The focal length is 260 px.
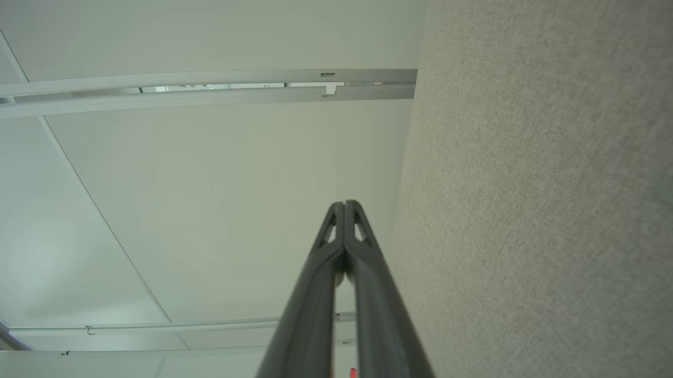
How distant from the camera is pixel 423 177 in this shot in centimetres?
33.2

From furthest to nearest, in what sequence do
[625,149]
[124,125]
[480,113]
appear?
1. [124,125]
2. [480,113]
3. [625,149]

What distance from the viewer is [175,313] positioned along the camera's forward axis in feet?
3.394

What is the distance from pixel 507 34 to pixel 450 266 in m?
0.208

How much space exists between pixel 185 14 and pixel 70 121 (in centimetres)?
41.6

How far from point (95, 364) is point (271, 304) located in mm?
892

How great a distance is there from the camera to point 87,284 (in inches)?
35.61

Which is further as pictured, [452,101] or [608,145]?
[452,101]

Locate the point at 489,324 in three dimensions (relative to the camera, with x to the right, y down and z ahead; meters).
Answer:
(0.123, 0.110, 0.207)

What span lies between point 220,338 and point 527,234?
4.342ft

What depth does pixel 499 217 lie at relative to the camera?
0.190 meters

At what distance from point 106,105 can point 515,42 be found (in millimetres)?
839

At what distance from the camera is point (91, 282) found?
0.898m

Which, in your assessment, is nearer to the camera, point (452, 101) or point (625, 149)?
point (625, 149)

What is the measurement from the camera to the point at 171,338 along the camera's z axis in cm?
110.3

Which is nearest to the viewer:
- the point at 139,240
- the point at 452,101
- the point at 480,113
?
the point at 480,113

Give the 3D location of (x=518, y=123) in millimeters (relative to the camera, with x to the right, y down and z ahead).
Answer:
(119, -43, 168)

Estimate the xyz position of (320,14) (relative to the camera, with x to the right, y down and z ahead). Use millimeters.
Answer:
(-38, -397, 583)

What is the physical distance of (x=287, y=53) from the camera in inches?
24.42

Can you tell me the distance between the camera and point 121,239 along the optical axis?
0.822 m

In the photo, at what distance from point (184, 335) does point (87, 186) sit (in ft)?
2.447

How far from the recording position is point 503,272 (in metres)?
0.189

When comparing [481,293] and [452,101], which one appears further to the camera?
[452,101]
